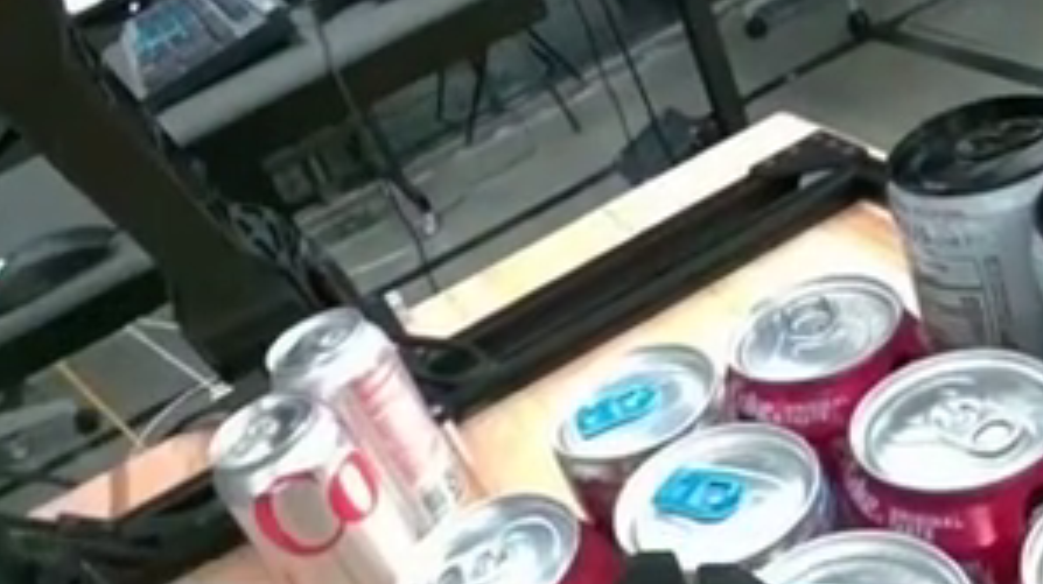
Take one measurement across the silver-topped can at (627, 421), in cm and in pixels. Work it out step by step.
Real size ≈ 5.5 cm
Opposite edges: (569, 480), (697, 351)
Apparent size = √((697 - 569)² + (480 - 351)²) = 182 px
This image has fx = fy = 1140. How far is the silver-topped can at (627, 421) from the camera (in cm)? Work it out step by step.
Distance = focal length · real size / apparent size = 1140 · 5.5 / 182 = 34.5 cm
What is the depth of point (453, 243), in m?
3.19
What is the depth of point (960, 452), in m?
0.28
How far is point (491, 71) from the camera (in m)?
3.79
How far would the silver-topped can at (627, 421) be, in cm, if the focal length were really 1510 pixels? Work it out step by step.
Distance = focal length · real size / apparent size = 1510 · 5.5 / 182 = 45.6 cm
